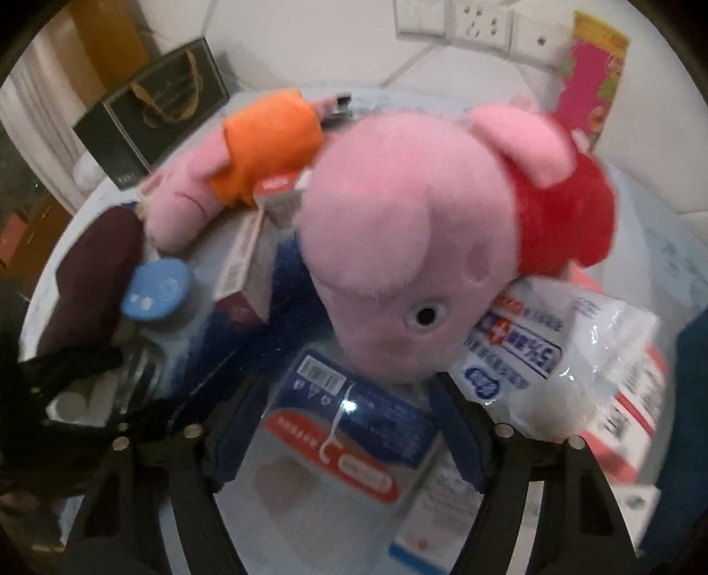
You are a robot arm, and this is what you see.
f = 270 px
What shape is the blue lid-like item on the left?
Round, like a short disc
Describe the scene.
A cluttered table holds two pink plush toys, one in red and one in orange, among assorted boxes and plastic packets. Black gripper fingers reach in from the bottom edge. Behind the table is a pale wall with sockets.
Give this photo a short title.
Plush Toys on a Cluttered Table
At what distance from the camera does the blue-and-red packet @ x=354, y=434 appear in centimeters?
Close to 11.3 cm.
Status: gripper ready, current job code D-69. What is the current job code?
The current job code is D-69.
